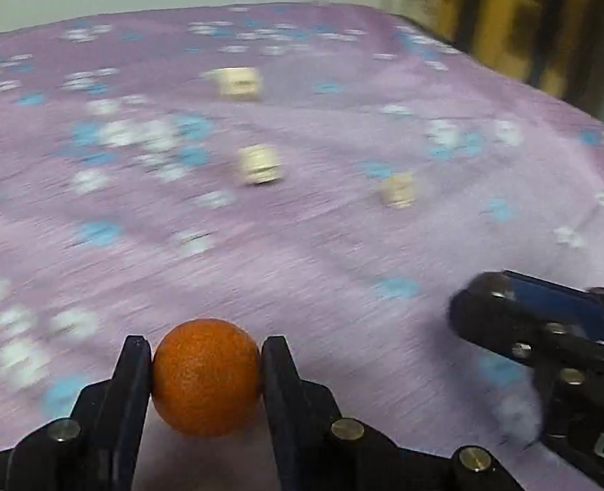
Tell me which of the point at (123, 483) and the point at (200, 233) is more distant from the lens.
The point at (200, 233)
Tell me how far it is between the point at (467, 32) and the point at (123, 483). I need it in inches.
Roughly 58.9 inches
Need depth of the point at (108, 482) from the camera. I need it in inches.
Roughly 2.5 inches
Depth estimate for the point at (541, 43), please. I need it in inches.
Roughly 43.3 inches
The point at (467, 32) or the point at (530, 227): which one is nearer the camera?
The point at (530, 227)
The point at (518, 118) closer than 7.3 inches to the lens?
No
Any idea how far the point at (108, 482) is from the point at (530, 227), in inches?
Roughly 11.4 inches
